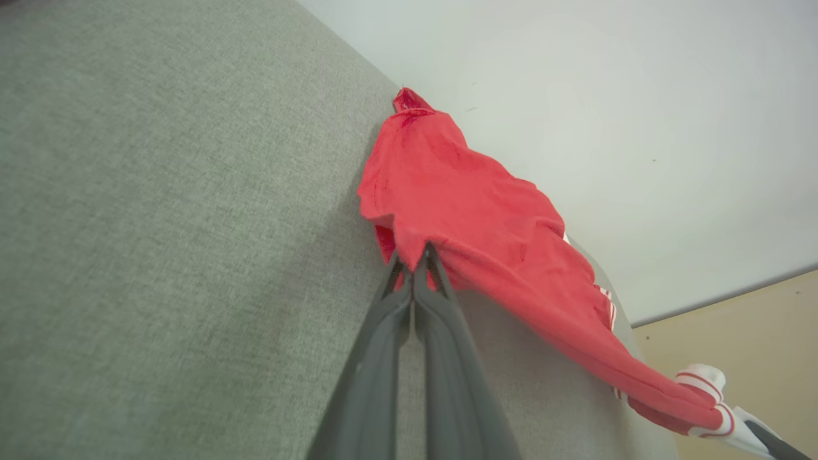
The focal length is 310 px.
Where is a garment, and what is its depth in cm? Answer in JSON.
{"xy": [441, 195], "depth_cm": 28.1}
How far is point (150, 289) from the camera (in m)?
0.12
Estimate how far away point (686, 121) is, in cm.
57.9
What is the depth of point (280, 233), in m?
0.16
